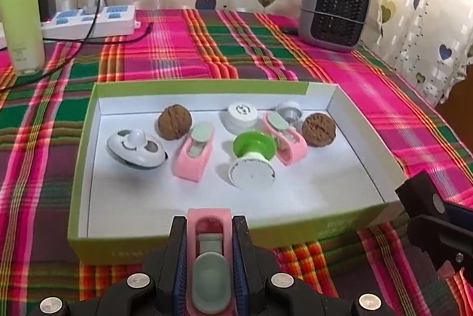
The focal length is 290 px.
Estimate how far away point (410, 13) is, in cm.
55.1
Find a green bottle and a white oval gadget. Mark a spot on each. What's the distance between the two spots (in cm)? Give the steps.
Green bottle: pixel (18, 0), depth ≈ 23.0 cm
White oval gadget: pixel (134, 147), depth ≈ 19.7 cm
Offset in the image plane ≈ 22.5 cm
Depth offset = 23.0 − 19.7 = 3.3 cm
Total distance = √(offset in the image plane² + depth offset²) = √(22.5² + 3.3²) = 22.7 cm
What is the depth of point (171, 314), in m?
0.070
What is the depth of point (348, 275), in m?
0.167
